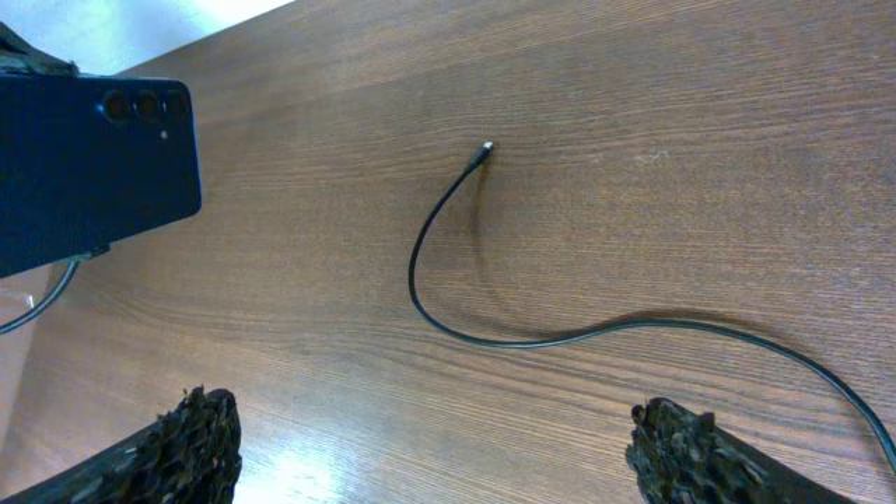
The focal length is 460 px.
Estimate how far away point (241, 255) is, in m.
0.51
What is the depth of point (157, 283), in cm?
59.5
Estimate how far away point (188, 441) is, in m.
0.08
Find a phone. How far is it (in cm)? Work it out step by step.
Location: (98, 132)
Opposite edges: (100, 77), (100, 249)
Size in the image = 249 − 77 = 172 px
Real size ≈ 6.9 cm
Depth = focal length × real size ÷ size in the image = 460 × 6.9 ÷ 172 = 18.5 cm
